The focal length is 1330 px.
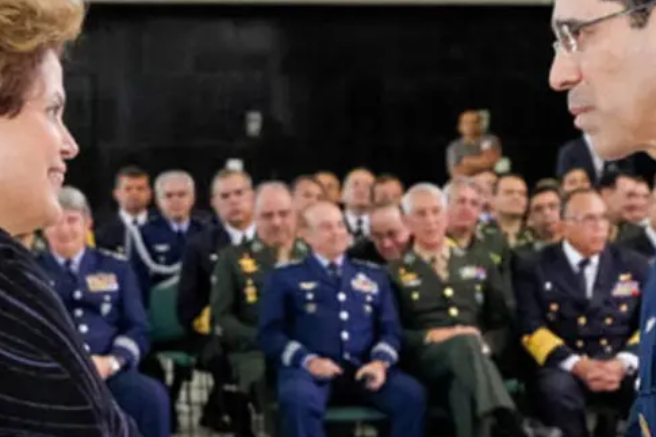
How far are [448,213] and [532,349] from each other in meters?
0.95

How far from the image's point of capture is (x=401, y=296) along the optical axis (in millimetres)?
5752

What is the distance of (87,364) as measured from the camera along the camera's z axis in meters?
1.43

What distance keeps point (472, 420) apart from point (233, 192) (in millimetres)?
2307

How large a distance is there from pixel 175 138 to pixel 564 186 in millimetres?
4347

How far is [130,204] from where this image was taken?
7.91 metres

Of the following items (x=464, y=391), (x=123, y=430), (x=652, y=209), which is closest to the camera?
(x=123, y=430)

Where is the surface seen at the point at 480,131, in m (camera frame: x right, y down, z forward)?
(1.14, -0.65, 9.91)

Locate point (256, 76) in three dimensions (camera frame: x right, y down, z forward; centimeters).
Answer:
(-60, -118, 1105)

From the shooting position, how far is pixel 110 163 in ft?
35.7

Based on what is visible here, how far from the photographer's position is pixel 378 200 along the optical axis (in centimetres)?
712

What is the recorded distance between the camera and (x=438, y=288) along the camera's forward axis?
572 cm

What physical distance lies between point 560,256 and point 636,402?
406 centimetres

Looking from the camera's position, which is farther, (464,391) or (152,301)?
(152,301)

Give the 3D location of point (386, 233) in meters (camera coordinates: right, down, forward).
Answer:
(0.28, 0.07, 6.49)

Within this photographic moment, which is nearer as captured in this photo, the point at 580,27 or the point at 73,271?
the point at 580,27

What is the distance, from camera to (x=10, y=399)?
53.0 inches

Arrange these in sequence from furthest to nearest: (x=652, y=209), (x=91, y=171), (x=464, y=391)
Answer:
(x=91, y=171) > (x=652, y=209) > (x=464, y=391)

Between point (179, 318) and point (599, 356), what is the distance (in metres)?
2.10

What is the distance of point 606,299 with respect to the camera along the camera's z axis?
564cm

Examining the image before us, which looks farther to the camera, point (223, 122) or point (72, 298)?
point (223, 122)

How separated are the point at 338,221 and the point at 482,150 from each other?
3981 millimetres

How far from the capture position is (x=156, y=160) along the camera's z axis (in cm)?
1095
